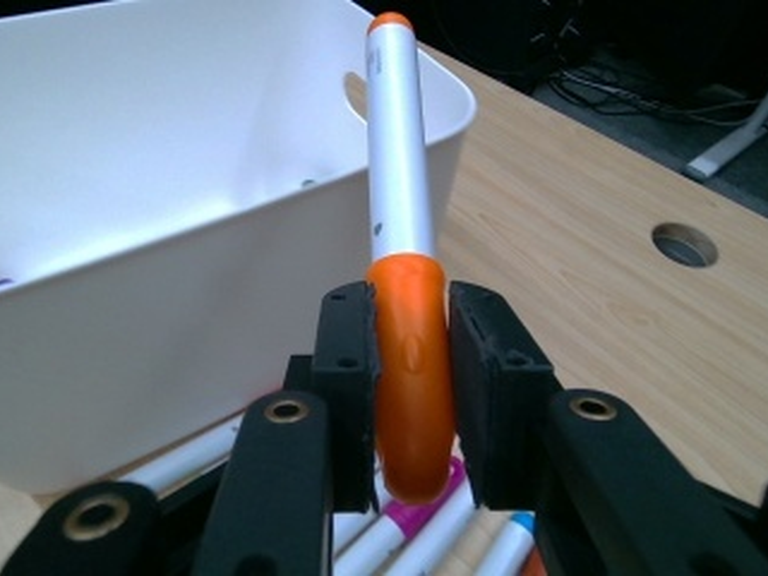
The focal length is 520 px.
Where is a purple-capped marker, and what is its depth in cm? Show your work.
Location: (404, 519)
Opposite edges: (386, 506), (413, 533)
Size in pixels = √((413 − 386)² + (533 − 506)²) = 38 px
Real size ≈ 1.7 cm
Depth = focal length × real size / size in pixels = 520 × 1.7 / 38 = 23.3 cm
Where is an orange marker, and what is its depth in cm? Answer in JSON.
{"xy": [414, 421], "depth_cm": 9.0}
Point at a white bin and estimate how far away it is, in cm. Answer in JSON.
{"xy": [99, 140], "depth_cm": 30.6}
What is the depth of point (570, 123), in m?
0.50
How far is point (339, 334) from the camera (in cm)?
8.2
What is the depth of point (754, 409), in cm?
30.6
